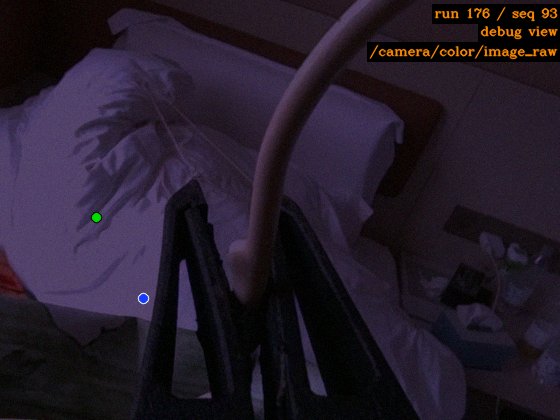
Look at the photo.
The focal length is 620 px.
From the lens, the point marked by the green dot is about 3.4 ft away.
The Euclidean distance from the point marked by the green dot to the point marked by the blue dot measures 0.5 ft.
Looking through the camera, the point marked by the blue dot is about 3.2 ft away.
